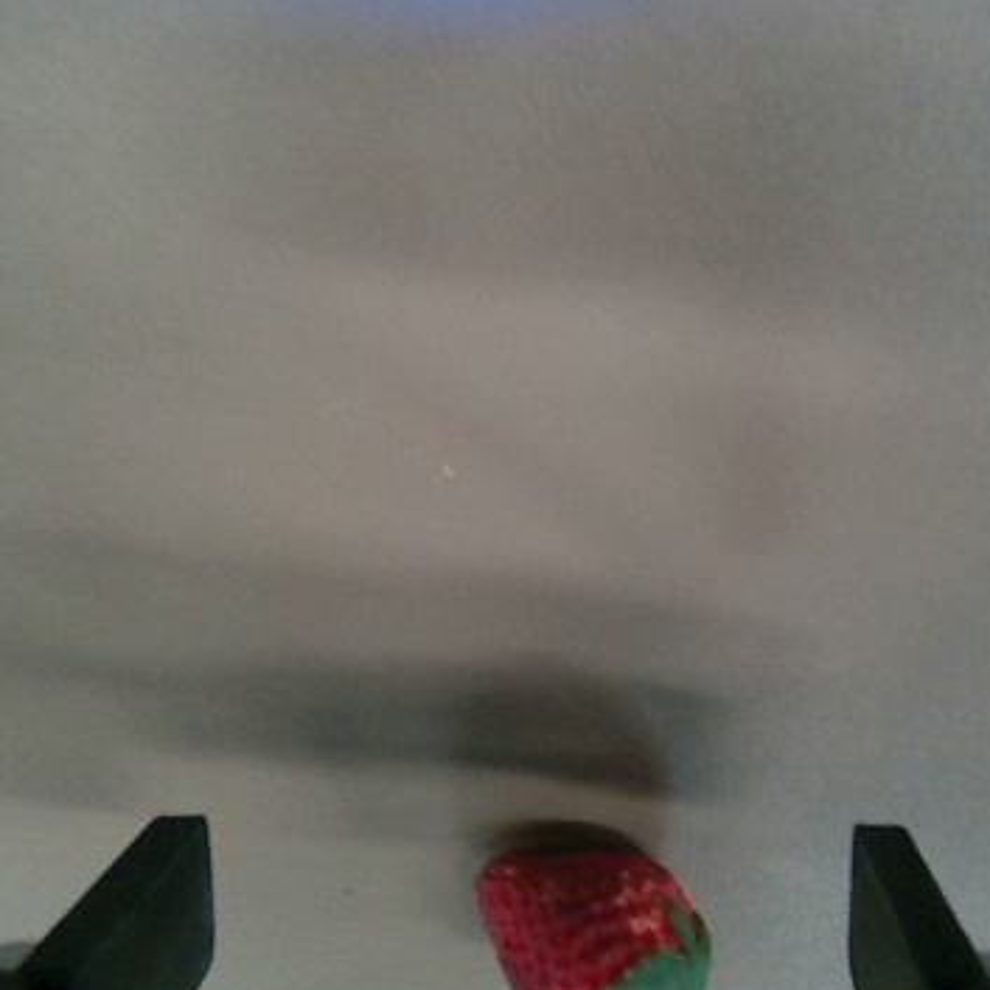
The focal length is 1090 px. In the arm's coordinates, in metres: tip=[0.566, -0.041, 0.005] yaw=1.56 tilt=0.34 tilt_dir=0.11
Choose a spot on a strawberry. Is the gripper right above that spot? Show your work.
Strawberry: pixel (601, 946)
Going straight down, the gripper lands at: (541, 801)
Error right in the image ≈ 0.009 m
Error up in the image ≈ -0.008 m
Image right, in the arm's axes = (cos(yaw), sin(yaw)) = (cos(1.56), sin(1.56)) = (0.011, 1.000)
Image up, in the arm's axes = (-sin(yaw), cos(yaw)) = (-1.000, 0.011)
Move = error right × image right + error up × image up = 0.009 × (0.011, 1.000) + (-0.008) × (-1.000, 0.011) = (0.008, 0.009) m
Goal = tip + move = (0.566, -0.041) + (0.008, 0.009) = (0.574, -0.032) m
Length of the move = √(0.008² + 0.009²) = 0.012 m
Lined up (within 0.02 m)? 0.012 < 0.02, so yes
